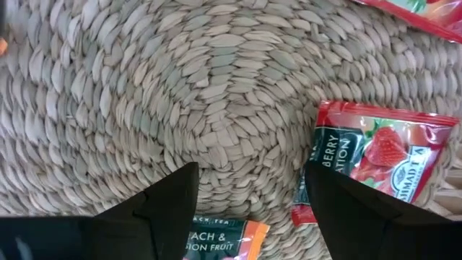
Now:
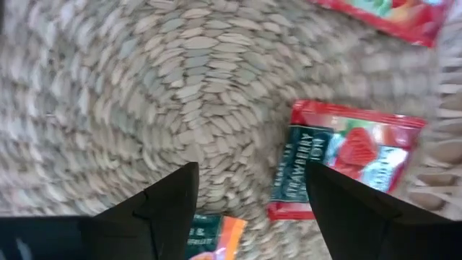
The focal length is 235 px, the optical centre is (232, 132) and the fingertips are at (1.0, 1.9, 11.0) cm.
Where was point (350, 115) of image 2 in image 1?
[377, 115]
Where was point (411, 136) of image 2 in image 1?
[442, 134]
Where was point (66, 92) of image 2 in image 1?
[87, 93]
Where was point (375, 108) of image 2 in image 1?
[405, 107]
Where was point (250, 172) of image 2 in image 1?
[274, 175]
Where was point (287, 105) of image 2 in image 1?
[314, 106]
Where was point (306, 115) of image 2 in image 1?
[332, 115]
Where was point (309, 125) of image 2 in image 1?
[335, 126]
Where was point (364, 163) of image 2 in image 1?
[392, 164]
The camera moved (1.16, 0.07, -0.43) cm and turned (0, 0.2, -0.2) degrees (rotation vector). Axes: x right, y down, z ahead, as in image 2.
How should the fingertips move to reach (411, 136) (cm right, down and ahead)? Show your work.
In image 1: (442, 134)
Lens distortion: small
Corrected for the turn = (442, 134) rotated by (0, -0.2, 0.2) degrees = (441, 135)
Disparity in x = 441 − 411 = 30 px
Pixels from centre = 441 − 232 = 209 px
Depth = (focal length × move right − pixels from centre × move ahead) ÷ disparity = (235 × 1.16 − 209 × (-0.43)) ÷ 30 = (272.6 − (-89.87)) ÷ 30 = 362.47 ÷ 30 = 12.1 cm
Right of the camera = (x − centre x) × depth ÷ focal length = (411 − 232) × 12.1 ÷ 235 = 9.2 cm
Down from the camera = (y − centre y) × depth ÷ focal length = (136 − 132) × 12.1 ÷ 235 = 0.2 cm
Offset = (right, down, depth) − fingertips = (9.2, 0.2, 12.1) − (1.0, 1.9, 11.0) = (8.2, -1.7, 1.1) cm
Between the fingers? no
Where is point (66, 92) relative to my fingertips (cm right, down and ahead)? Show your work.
In image 1: (87, 93)
Lens distortion: small
Corrected for the turn = (87, 93) rotated by (0, -0.2, 0.2) degrees = (86, 92)
Disparity in x = 86 − 66 = 20 px
Pixels from centre = 86 − 232 = -146 px
Depth = (focal length × move right − pixels from centre × move ahead) ÷ disparity = (235 × 1.16 − (-146) × (-0.43)) ÷ 20 = (272.6 − 62.78) ÷ 20 = 209.82 ÷ 20 = 10.5 cm
Right of the camera = (x − centre x) × depth ÷ focal length = (66 − 232) × 10.5 ÷ 235 = -7.4 cm
Down from the camera = (y − centre y) × depth ÷ focal length = (92 − 132) × 10.5 ÷ 235 = -1.8 cm
Offset = (right, down, depth) − fingertips = (-7.4, -1.8, 10.5) − (1.0, 1.9, 11.0) = (-8.4, -3.7, -0.5) cm
Between the fingers? no
